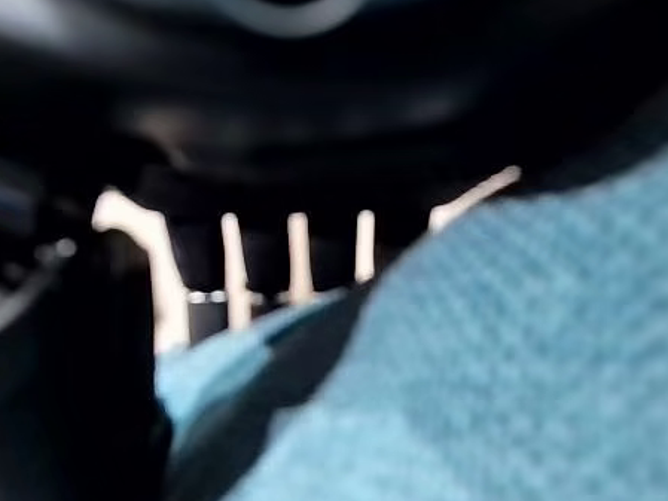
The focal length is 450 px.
Question: Find the real distance, not the image one, between the surface at (522, 204) and the surface at (470, 235). Report lengths in inches. Number only.
Answer: 0.3

Question: How far back from the lens is the surface at (522, 204)? Report lengths in inches. Number only.
Answer: 2.6

Question: Find the depth of the surface at (351, 378). Report lengths in inches. Number only.
Answer: 2.6

Question: what is distance between the surface at (351, 378) and the surface at (518, 185)
Report lengths in inches. Number only.
Answer: 1.5

